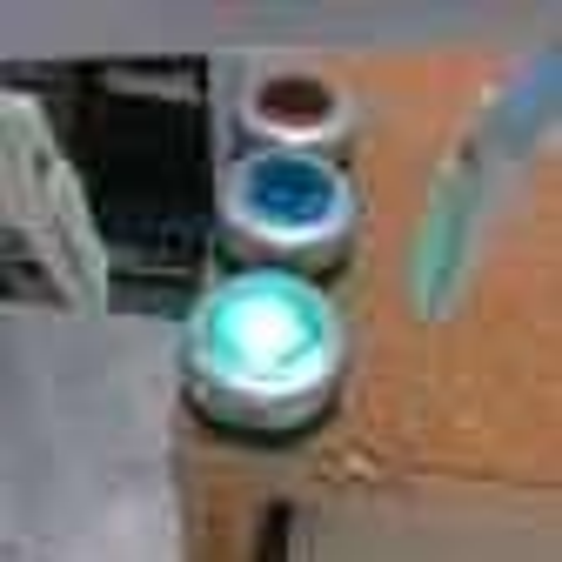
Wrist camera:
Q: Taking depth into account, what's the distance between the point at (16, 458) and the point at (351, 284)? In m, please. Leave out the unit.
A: 0.532
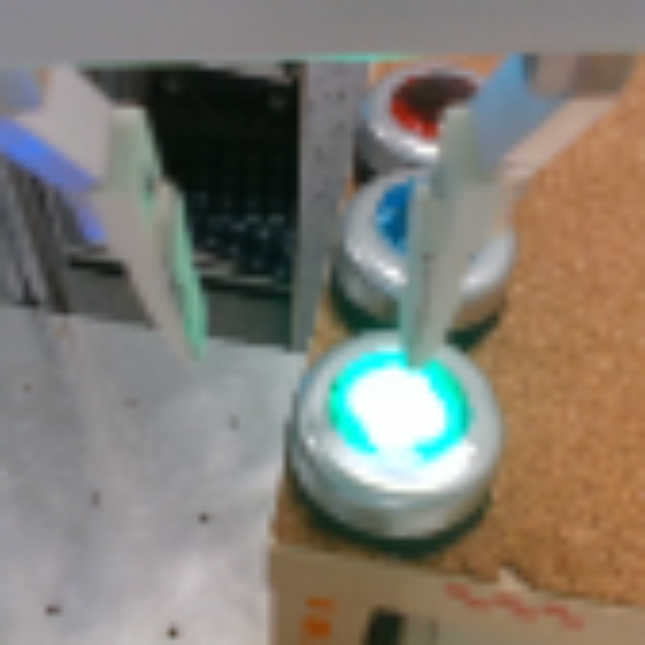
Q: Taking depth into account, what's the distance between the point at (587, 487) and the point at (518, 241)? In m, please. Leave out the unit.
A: 0.118
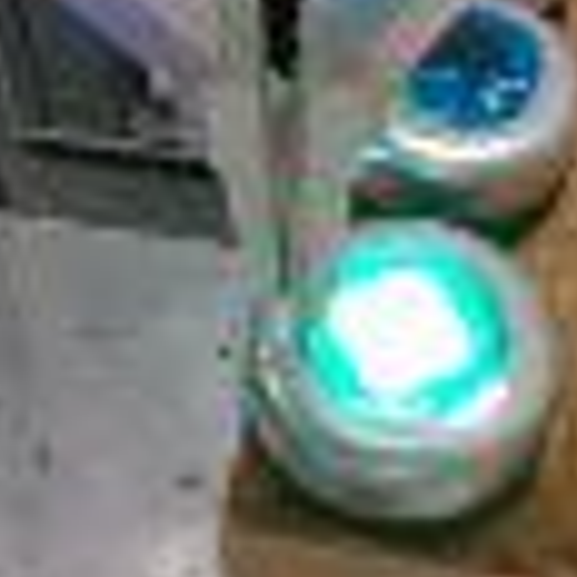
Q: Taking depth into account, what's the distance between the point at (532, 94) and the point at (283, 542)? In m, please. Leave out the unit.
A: 0.123
